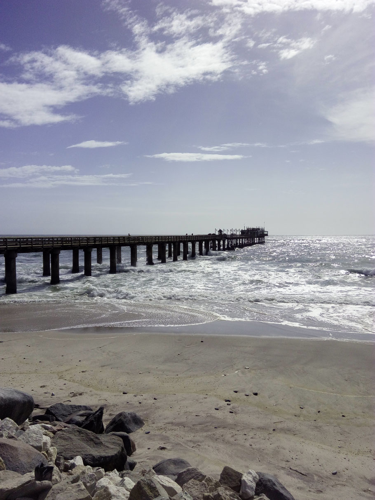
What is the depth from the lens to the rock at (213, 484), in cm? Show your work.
Edges: (207, 476), (214, 491)
True span parallel to the image plane: about 18.7 cm
Span in pixels = sqrt((214 - 207)^2 + (491 - 476)^2) = 17 px
Focal length: about 360 px
Distance from the camera = focal length * true span / span in pixels = 360 * 18.7 / 17 = 396.0 cm
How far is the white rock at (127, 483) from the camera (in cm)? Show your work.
Edges: (120, 479), (133, 487)
True span parallel to the image plane: about 16.6 cm
Span in pixels = sqrt((133 - 120)^2 + (487 - 479)^2) = 15 px
Distance from the camera = focal length * true span / span in pixels = 360 * 16.6 / 15 = 398.4 cm
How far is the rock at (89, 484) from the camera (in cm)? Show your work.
Edges: (82, 476), (94, 493)
True span parallel to the image plane: about 23.1 cm
Span in pixels = sqrt((94 - 82)^2 + (493 - 476)^2) = 21 px
Distance from the camera = focal length * true span / span in pixels = 360 * 23.1 / 21 = 396.0 cm
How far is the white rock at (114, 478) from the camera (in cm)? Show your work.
Edges: (105, 472), (119, 485)
True span parallel to the image plane: about 21.7 cm
Span in pixels = sqrt((119 - 105)^2 + (485 - 472)^2) = 19 px
Distance from the camera = focal length * true span / span in pixels = 360 * 21.7 / 19 = 411.2 cm
